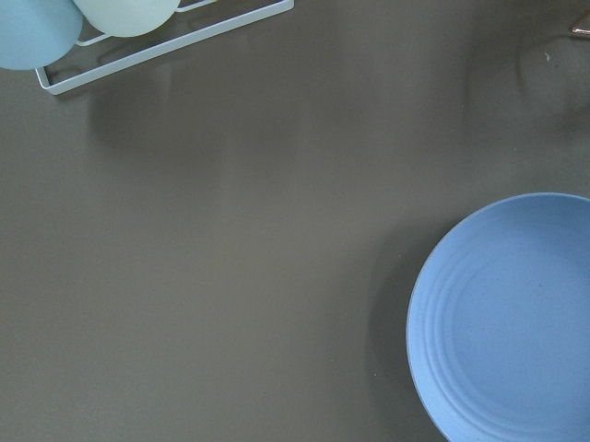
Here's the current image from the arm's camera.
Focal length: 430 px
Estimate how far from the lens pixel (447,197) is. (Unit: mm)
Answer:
Its depth is about 367 mm.
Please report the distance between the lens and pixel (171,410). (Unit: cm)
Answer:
Estimated at 35.4 cm.
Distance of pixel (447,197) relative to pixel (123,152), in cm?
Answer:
Best guess: 28.0 cm.
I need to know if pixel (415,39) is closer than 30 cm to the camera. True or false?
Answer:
False
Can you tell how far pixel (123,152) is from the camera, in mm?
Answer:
Close to 369 mm.
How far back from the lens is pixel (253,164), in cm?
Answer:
It's about 36.8 cm away.
